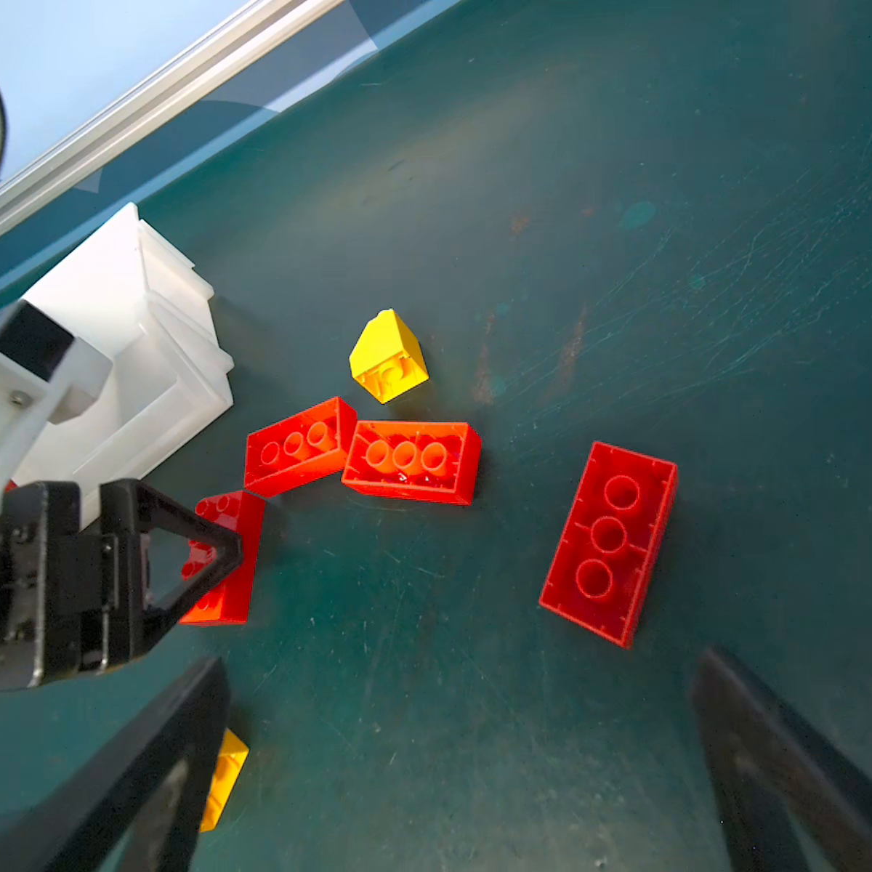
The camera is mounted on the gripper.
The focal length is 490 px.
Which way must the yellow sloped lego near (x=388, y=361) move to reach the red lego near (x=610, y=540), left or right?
right
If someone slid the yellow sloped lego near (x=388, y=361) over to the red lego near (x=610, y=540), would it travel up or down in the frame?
down
